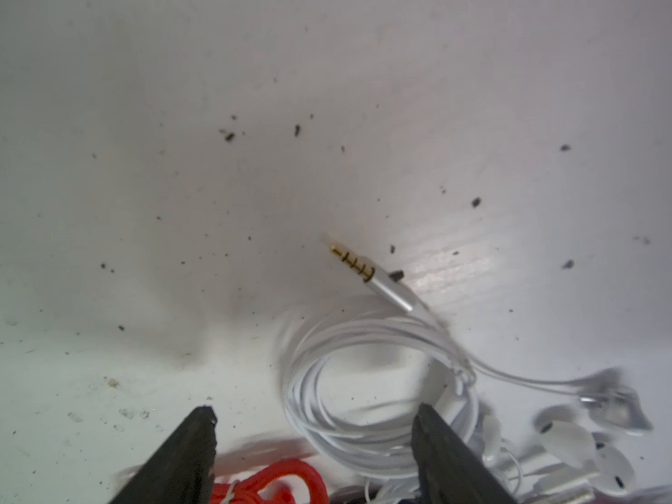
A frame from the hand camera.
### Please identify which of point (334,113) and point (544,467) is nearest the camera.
Point (334,113), I think.

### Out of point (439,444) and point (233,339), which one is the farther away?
My answer is point (233,339).

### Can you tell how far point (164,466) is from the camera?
About 6.7 cm.

